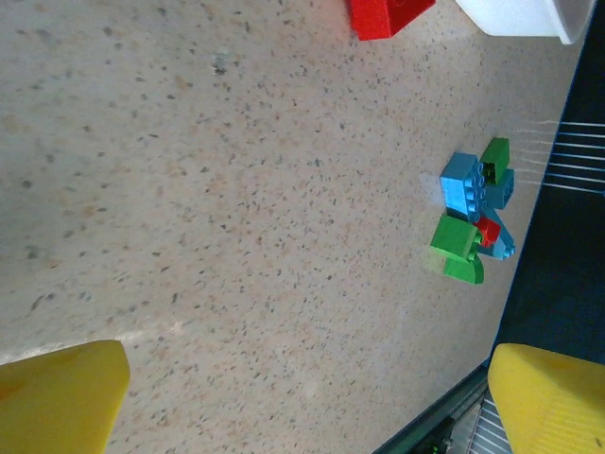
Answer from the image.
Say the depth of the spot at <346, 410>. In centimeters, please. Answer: ~29.2 cm
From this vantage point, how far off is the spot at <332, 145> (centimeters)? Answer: ~19.9 cm
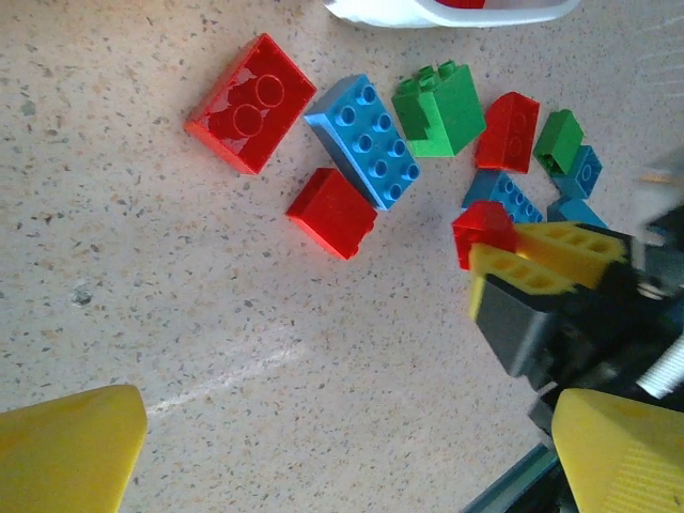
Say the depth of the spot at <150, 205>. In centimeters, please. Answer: ~17.5 cm
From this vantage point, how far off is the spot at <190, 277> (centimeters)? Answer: ~19.0 cm
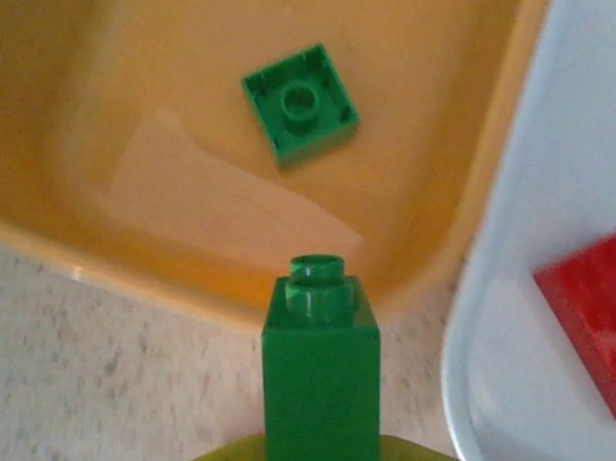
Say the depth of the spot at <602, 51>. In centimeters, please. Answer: ~21.5 cm
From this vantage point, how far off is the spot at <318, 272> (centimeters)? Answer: ~7.8 cm
